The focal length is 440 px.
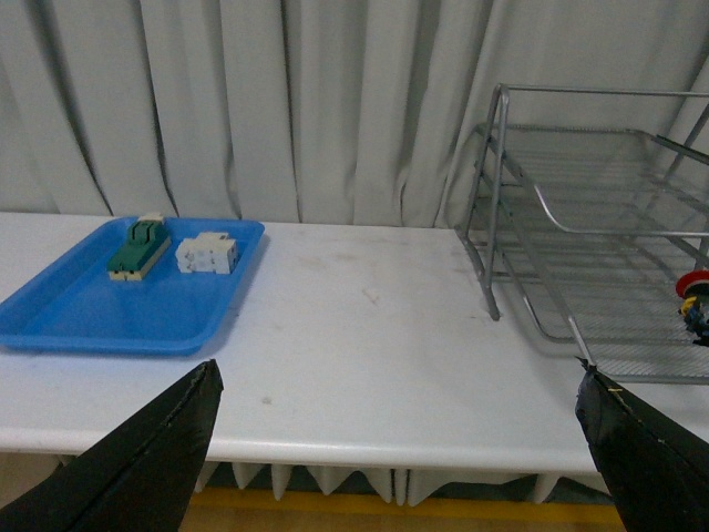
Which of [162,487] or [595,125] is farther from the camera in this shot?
[595,125]

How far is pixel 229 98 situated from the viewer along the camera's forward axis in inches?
26.03

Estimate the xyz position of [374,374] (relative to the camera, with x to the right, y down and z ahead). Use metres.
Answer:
(0.022, 0.109, 0.474)

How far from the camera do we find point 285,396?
0.444m

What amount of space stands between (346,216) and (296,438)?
47.1cm

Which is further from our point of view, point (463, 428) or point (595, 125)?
point (595, 125)

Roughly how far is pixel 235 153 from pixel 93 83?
22.6cm

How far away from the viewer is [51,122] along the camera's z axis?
2.257ft

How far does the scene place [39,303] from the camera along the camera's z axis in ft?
1.813

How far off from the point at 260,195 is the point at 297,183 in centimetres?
6.7

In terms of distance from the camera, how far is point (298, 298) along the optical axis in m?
0.596

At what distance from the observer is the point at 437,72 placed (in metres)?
0.636

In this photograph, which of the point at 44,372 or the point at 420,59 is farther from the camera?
the point at 420,59

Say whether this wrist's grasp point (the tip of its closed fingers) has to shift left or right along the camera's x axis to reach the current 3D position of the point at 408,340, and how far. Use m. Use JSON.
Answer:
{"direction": "right", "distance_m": 0.055}

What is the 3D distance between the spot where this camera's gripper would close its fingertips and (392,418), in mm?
342

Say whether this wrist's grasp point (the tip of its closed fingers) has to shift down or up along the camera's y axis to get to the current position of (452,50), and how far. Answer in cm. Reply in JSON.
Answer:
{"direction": "up", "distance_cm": 33.1}

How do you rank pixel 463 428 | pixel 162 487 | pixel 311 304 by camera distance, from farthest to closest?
pixel 311 304 > pixel 463 428 > pixel 162 487

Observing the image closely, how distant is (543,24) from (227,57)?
1.431ft

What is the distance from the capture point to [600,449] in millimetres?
91

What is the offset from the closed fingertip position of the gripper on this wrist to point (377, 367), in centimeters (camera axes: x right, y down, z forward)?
(1.6, 8.2, 38.1)

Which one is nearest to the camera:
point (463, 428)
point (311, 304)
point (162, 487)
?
point (162, 487)

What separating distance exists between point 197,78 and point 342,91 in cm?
21.5

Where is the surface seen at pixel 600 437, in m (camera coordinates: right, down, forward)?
(0.051, 0.034, 0.091)

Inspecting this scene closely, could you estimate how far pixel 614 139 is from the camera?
25.66 inches

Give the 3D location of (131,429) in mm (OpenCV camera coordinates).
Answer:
(-38, 27, 75)

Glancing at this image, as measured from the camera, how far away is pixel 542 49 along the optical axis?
0.603 meters

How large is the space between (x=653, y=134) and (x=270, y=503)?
1.004 meters
